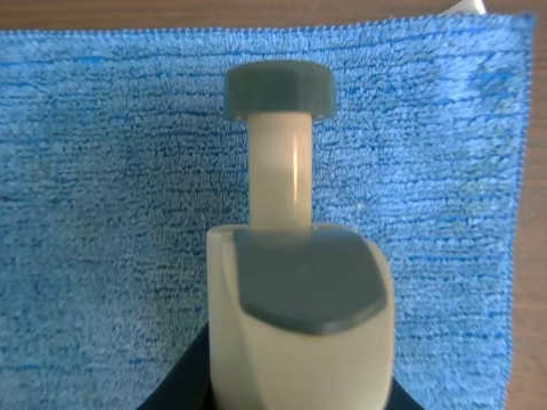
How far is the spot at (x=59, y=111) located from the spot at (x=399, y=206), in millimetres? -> 134
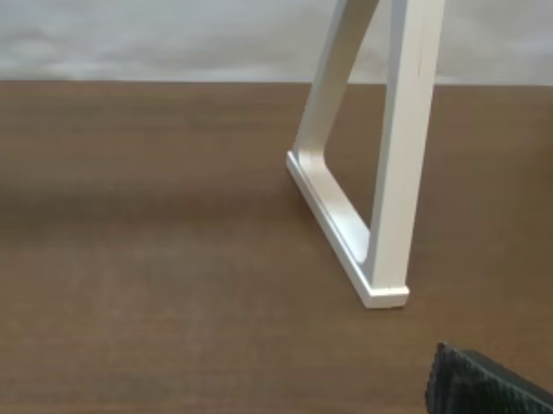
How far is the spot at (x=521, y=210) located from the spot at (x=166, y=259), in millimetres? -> 281
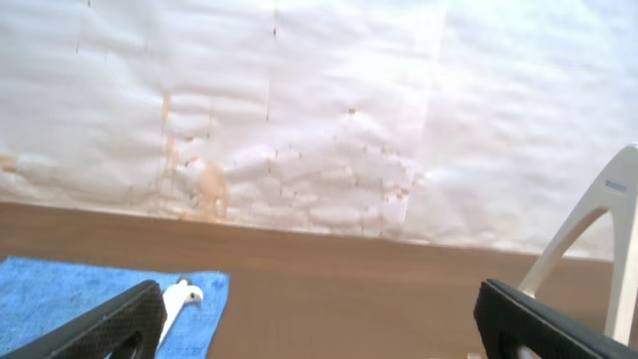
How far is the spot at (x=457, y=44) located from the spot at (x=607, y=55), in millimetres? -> 314
